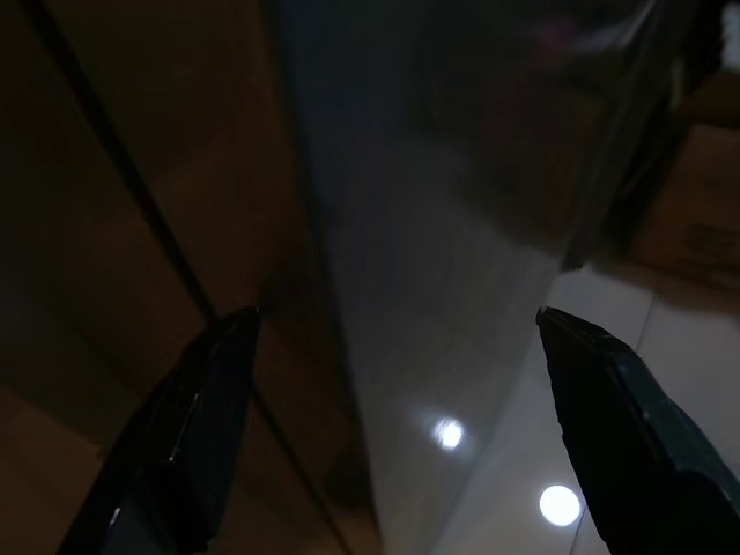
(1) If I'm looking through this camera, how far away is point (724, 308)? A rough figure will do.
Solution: 85 cm
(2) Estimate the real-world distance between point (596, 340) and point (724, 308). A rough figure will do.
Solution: 98 cm
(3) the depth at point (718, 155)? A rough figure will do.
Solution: 80 cm
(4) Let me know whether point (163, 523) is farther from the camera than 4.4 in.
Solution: No
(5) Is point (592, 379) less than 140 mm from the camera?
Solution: Yes
